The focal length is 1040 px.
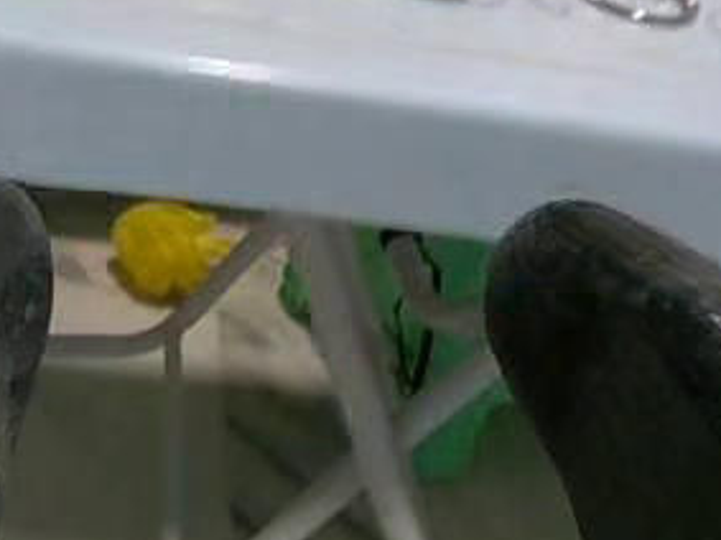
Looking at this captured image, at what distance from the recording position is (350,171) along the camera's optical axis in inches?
10.80

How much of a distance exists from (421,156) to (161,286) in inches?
37.89

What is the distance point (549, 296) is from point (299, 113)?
6.91 inches

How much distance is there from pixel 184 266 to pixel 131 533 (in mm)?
331

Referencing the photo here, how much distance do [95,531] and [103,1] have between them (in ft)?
2.559

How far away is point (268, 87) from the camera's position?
0.259 meters

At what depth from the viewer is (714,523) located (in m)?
0.073

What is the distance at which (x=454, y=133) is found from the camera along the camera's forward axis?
0.901 ft

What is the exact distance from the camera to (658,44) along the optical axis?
13.26 inches

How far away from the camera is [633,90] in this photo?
30.5 centimetres

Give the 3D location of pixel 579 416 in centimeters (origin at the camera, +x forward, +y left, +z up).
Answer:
(9.2, -1.8, -1.2)

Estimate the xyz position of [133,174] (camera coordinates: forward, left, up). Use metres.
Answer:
(0.266, 0.059, 0.025)

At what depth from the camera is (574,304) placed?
92 millimetres

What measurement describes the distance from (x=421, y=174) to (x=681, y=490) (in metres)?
0.207

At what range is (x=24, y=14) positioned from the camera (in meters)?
0.253

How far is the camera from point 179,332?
1.007 m

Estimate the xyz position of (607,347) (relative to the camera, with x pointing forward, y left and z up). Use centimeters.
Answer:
(8.6, -1.9, -0.6)

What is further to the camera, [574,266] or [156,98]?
[156,98]

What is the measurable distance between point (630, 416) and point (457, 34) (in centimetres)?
23.7
